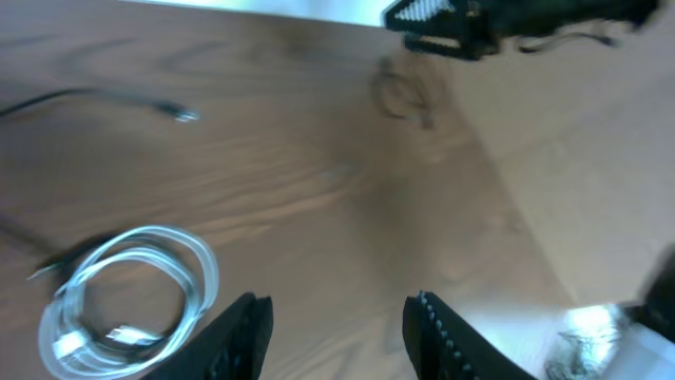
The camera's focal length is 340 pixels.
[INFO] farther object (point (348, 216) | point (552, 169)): Point (552, 169).
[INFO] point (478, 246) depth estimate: 686 mm.
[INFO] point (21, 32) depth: 356 mm.
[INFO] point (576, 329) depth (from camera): 772 mm.
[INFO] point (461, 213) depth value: 696 mm.
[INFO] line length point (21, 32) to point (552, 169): 938 mm.
